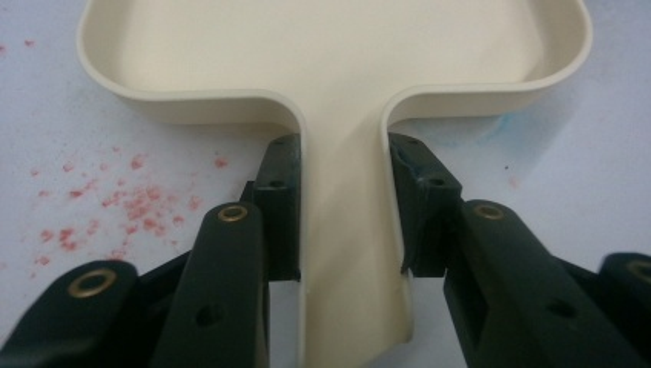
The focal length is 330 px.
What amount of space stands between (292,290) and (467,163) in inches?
3.18

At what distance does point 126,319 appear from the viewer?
0.159 feet

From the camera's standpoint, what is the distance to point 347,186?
10.5 cm

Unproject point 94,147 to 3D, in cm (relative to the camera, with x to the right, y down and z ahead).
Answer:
(-8.9, -1.4, 12.8)

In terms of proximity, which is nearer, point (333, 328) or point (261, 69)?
point (333, 328)

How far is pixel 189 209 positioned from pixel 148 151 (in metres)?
0.03

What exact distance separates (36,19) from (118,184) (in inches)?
3.46

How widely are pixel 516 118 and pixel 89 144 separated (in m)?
0.17

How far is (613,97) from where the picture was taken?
0.14 meters

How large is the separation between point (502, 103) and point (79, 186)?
15.2cm

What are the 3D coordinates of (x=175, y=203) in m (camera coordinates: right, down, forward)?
(-0.055, 0.007, 0.123)

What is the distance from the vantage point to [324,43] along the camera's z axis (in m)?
0.13

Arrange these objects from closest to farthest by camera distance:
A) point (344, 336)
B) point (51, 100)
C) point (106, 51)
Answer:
point (344, 336) → point (106, 51) → point (51, 100)

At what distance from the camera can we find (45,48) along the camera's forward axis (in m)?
0.14

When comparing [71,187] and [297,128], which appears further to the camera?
[71,187]

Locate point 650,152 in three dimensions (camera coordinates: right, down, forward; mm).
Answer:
(128, -12, 130)

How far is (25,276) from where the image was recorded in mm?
116

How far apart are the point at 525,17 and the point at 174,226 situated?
161mm

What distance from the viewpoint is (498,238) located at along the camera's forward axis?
62 mm

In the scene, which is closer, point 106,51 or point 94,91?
point 106,51

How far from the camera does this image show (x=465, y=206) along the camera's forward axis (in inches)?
2.84

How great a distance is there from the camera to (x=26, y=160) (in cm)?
12.7

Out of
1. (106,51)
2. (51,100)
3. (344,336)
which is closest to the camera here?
(344,336)
